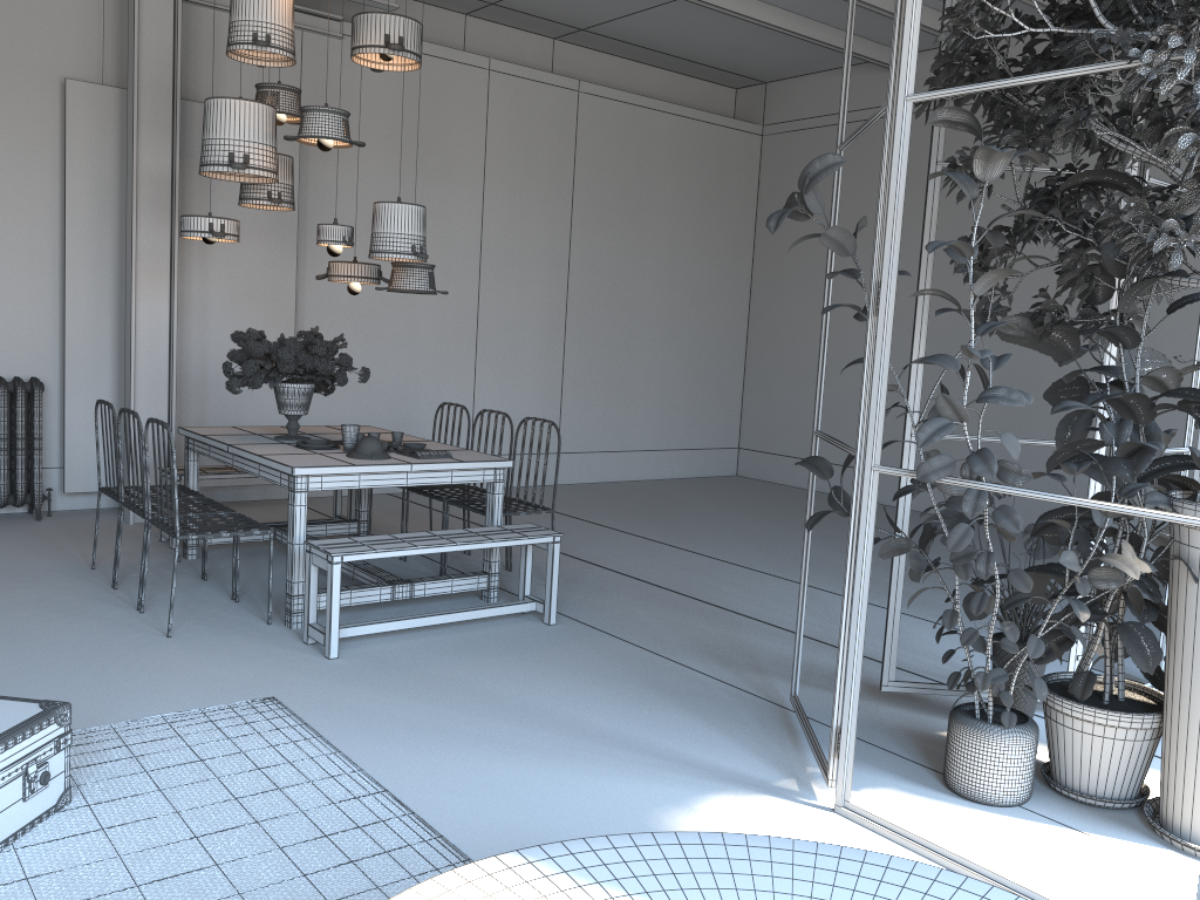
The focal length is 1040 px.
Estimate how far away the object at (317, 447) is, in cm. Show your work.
Opposite edges: (297, 446), (337, 445)
True span ~ 21.7 cm
Apparent span = sqrt((337 - 297)**2 + (446 - 445)**2) = 40 px
Depth = focal length * true span / apparent span = 1040 * 21.7 / 40 = 564.2 cm
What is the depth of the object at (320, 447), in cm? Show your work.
Opposite edges: (296, 446), (340, 447)
True span ~ 23.9 cm
Apparent span = sqrt((340 - 296)**2 + (447 - 446)**2) = 44 px
Depth = focal length * true span / apparent span = 1040 * 23.9 / 44 = 564.9 cm
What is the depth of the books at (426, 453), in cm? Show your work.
Opposite edges: (392, 451), (452, 455)
True span ~ 31.9 cm
Apparent span = sqrt((452 - 392)**2 + (455 - 451)**2) = 60 px
Depth = focal length * true span / apparent span = 1040 * 31.9 / 60 = 552.9 cm
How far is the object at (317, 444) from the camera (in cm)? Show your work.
Opposite edges: (296, 444), (337, 443)
True span ~ 22.0 cm
Apparent span = sqrt((337 - 296)**2 + (444 - 443)**2) = 41 px
Depth = focal length * true span / apparent span = 1040 * 22.0 / 41 = 558.0 cm
